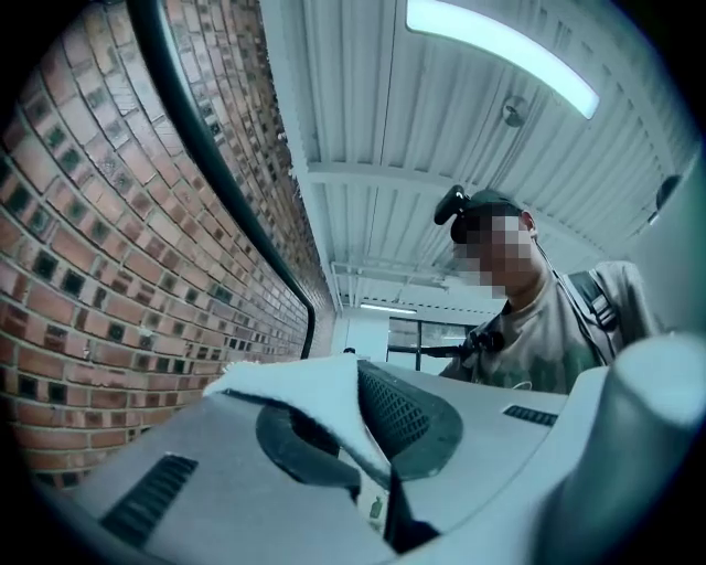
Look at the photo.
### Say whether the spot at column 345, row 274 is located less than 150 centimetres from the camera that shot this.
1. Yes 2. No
2. No

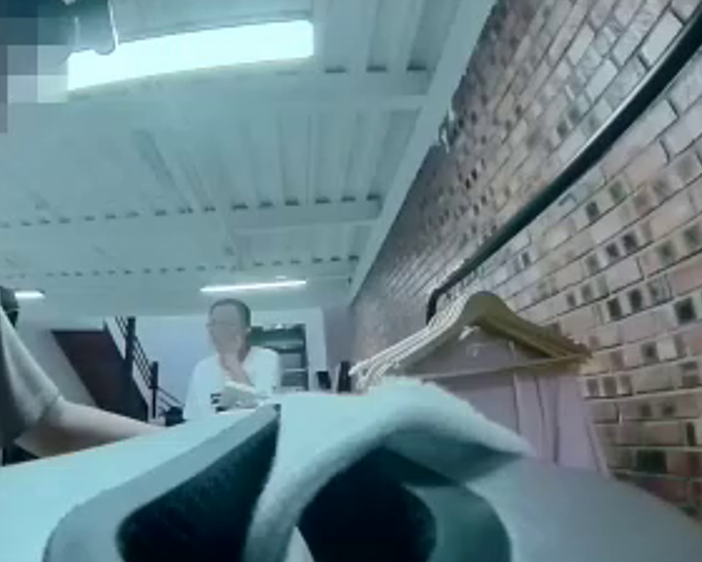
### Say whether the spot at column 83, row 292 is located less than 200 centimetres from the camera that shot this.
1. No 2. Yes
1. No

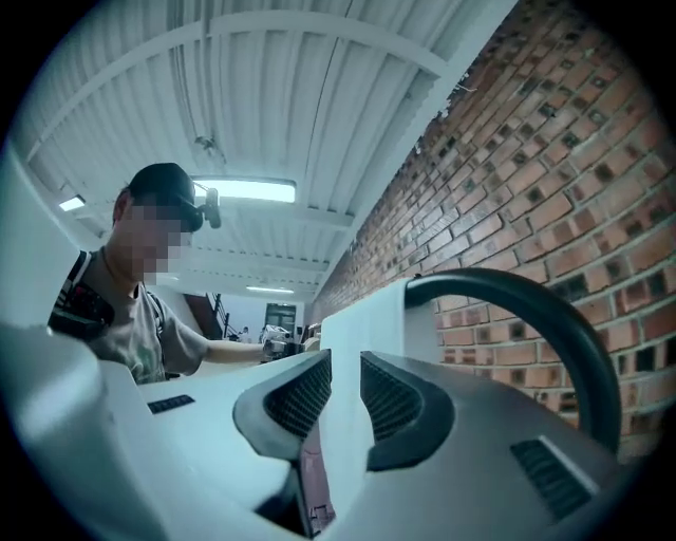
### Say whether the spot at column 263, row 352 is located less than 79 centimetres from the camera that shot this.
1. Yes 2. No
1. Yes

